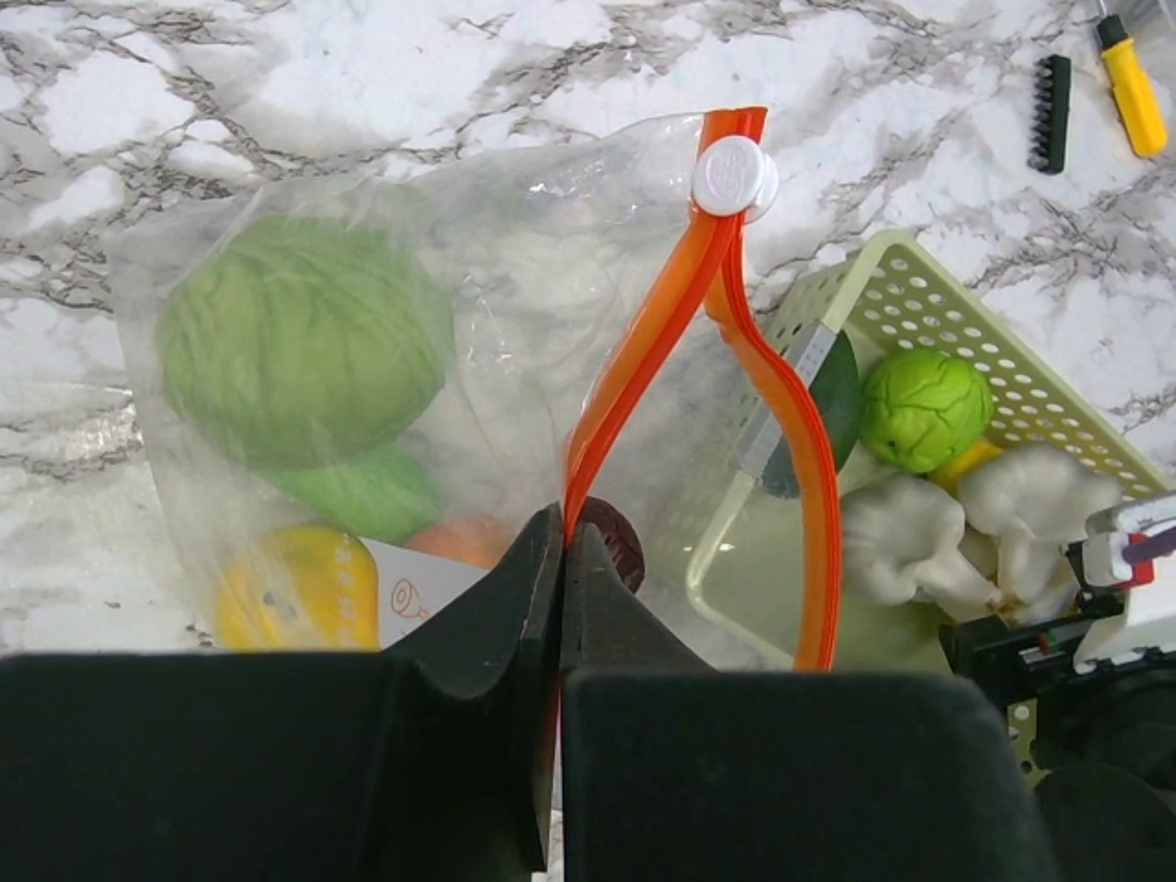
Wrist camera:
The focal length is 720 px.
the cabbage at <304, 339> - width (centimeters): 12
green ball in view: Yes
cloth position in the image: Not visible
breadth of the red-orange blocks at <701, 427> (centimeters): No red-orange blocks visible
